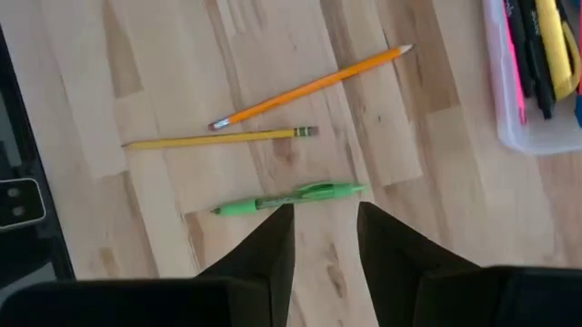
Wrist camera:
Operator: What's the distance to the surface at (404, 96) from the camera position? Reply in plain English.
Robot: It's 24.6 centimeters away.
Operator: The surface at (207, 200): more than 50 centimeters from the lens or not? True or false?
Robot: false
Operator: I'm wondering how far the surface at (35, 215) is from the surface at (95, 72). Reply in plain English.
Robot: 15.1 centimeters
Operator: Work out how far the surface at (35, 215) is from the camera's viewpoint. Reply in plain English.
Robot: 28.2 centimeters or so.
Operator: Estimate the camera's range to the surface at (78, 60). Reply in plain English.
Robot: Roughly 29.0 centimeters.
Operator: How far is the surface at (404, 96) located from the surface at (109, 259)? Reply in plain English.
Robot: That's roughly 32.3 centimeters.
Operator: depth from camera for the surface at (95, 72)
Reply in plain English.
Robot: About 28.8 centimeters.
